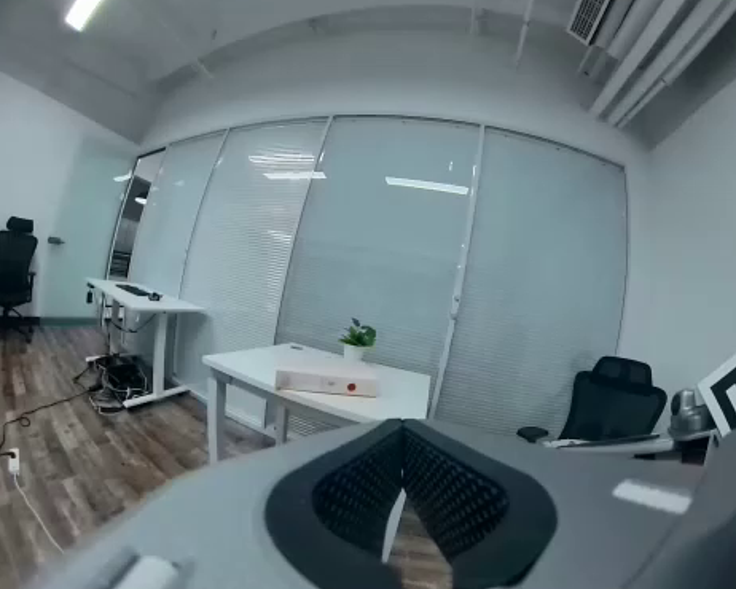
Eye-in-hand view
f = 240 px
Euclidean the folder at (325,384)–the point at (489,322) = 99 cm.
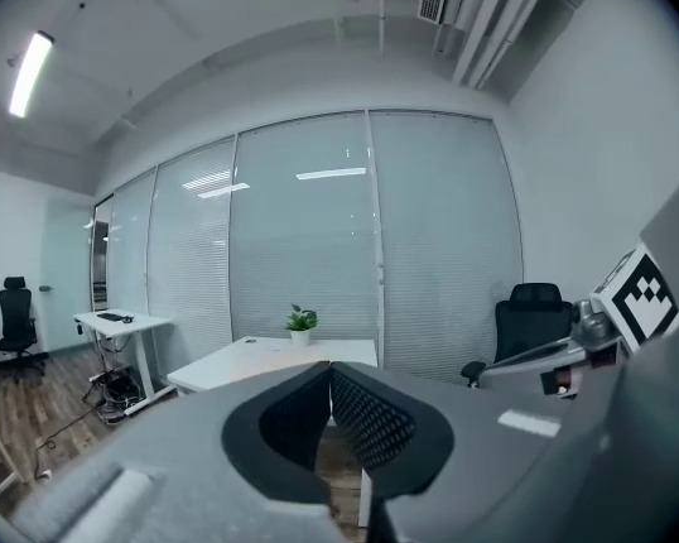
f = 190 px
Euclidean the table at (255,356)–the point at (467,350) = 135 cm.
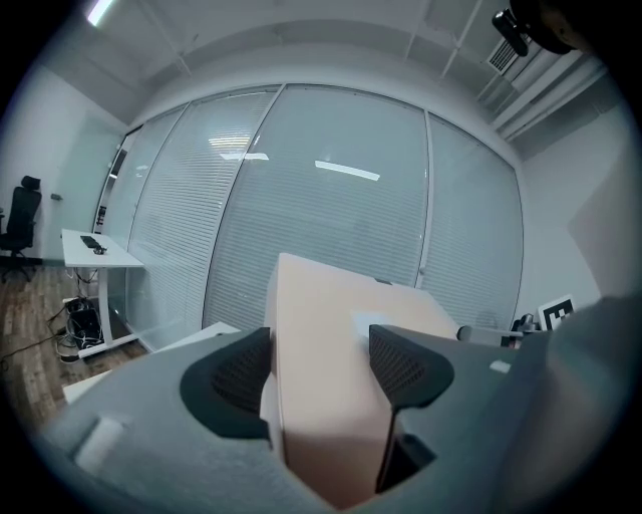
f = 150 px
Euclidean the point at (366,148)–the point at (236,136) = 85 cm.
